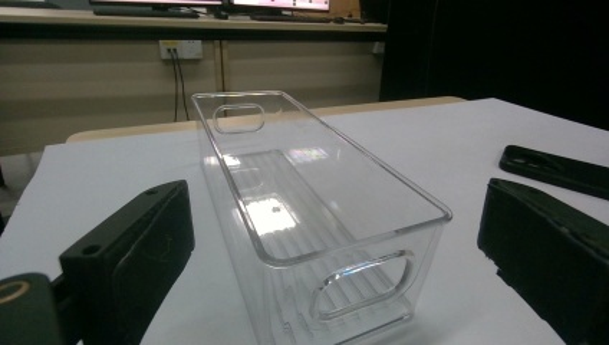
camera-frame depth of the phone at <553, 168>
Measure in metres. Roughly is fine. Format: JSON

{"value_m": 0.36}

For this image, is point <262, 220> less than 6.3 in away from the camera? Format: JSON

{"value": false}

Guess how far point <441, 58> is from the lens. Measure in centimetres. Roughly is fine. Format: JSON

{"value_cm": 147}

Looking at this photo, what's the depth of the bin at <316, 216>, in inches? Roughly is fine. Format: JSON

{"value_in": 11}

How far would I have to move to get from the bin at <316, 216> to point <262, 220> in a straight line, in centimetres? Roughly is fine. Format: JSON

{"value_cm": 5}

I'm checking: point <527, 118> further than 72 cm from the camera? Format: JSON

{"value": false}

